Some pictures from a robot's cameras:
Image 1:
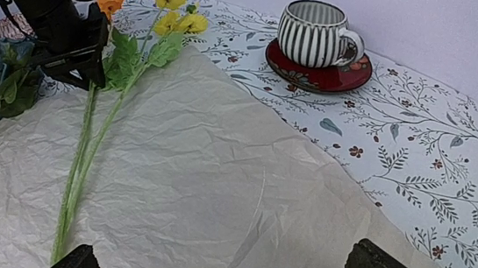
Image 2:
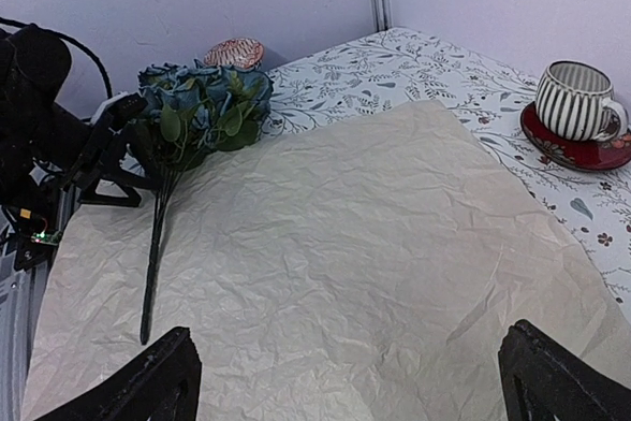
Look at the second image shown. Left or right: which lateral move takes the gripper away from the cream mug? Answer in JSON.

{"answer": "left"}

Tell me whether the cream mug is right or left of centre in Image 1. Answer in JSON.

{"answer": "right"}

